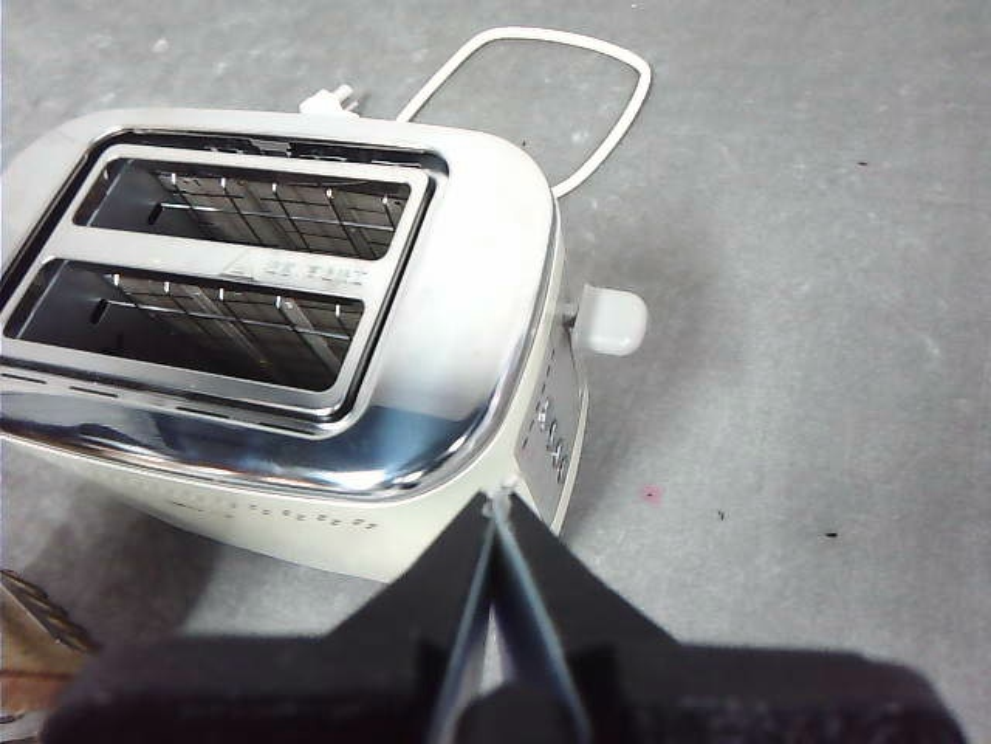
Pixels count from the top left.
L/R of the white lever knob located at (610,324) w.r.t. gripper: right
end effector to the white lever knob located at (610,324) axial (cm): 15.1
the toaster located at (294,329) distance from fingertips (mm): 175
